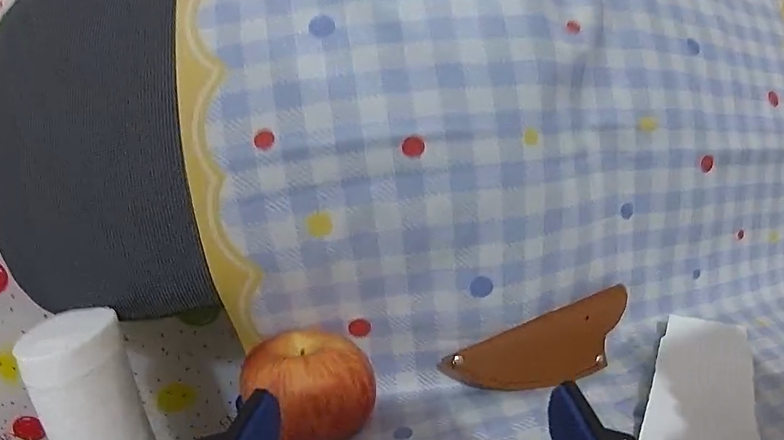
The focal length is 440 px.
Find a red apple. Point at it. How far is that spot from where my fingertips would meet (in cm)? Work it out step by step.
Where the fingertips would meet: pixel (412, 399), depth ≈ 13.1 cm
Red apple: pixel (320, 377), depth ≈ 23.9 cm
Forward = object depth - fingertip depth = 23.9 - 13.1 = 10.8 cm
Right of the fingertips ≈ -5.1 cm
Down from the fingertips ≈ 1.7 cm
Straight-line distance = √(forward² + right² + down²) = √(10.8² + (-5.1)² + 1.7²) = 12.1 cm
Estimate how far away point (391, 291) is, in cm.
28.0
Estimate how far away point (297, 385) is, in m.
0.233
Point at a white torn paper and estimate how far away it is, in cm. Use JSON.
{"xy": [700, 426], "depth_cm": 22.1}
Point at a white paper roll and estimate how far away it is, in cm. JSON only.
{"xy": [77, 377], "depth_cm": 18.9}
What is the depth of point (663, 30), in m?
0.259
